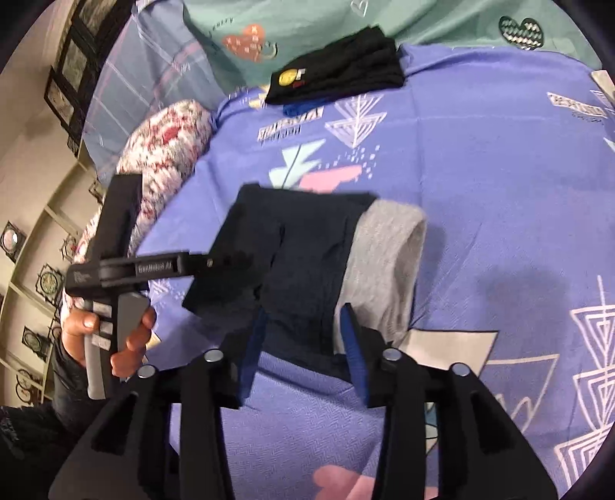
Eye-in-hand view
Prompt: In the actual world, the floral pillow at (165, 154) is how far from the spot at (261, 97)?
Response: Roughly 32.1 centimetres

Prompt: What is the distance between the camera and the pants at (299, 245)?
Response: Roughly 17.7 centimetres

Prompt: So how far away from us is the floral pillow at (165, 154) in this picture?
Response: Roughly 55.3 centimetres

